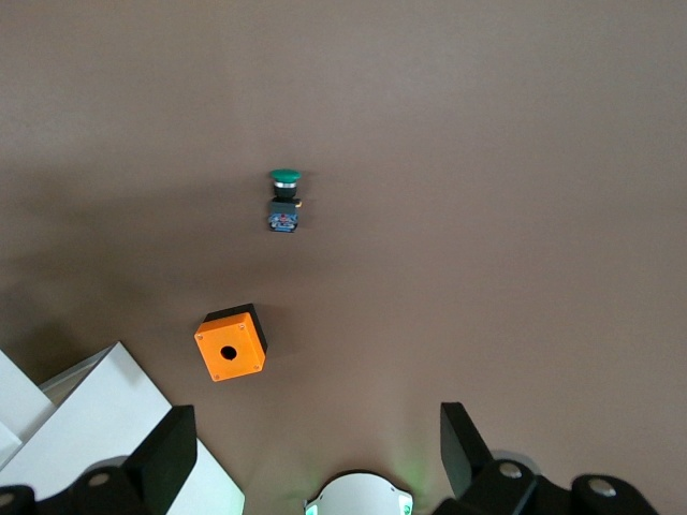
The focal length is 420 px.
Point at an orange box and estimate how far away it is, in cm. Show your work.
Pixel: (230, 338)
Edge pixels: (221, 311), (242, 375)
Span in the image = √((242 - 221)² + (375 - 311)²) = 67 px
True span ≈ 9.7 cm
Depth = focal length · true span / span in the image = 420 · 9.7 / 67 = 60.8 cm
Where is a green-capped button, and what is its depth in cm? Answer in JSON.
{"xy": [284, 176], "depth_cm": 52.7}
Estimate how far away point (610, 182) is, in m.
0.567
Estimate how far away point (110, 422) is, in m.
0.523
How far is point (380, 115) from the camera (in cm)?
52.9
